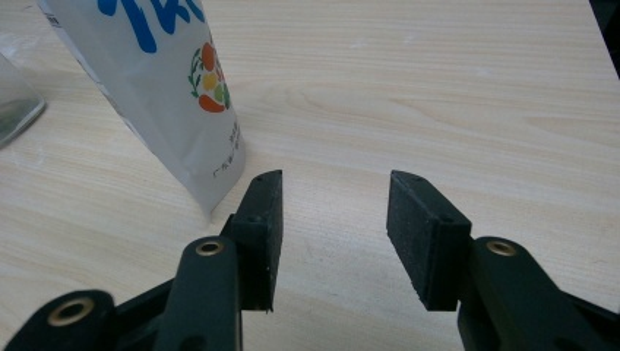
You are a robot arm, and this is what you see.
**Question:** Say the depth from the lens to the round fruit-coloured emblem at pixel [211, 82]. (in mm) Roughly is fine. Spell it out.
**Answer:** One hundred fifty-six millimetres.

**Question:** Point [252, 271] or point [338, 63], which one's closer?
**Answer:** Point [252, 271].

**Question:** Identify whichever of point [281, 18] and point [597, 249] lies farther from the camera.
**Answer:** Point [281, 18].

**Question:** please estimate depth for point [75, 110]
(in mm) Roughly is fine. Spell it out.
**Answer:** Two hundred seventy-five millimetres.

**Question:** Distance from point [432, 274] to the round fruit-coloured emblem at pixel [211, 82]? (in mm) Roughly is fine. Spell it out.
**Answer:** One hundred thirty-two millimetres.

